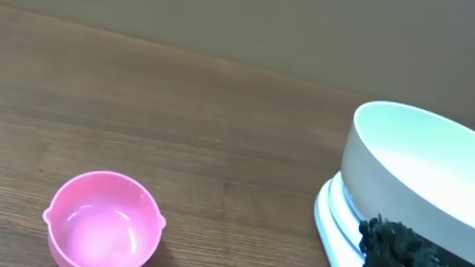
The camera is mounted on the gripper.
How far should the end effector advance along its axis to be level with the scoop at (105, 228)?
approximately 154 mm
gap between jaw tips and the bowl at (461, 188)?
approximately 375 mm
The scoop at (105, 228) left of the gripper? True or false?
true
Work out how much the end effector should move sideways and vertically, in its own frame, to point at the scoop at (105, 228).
left by 54 mm, down by 145 mm
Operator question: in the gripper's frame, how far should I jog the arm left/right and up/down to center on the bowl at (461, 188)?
right by 252 mm, down by 166 mm
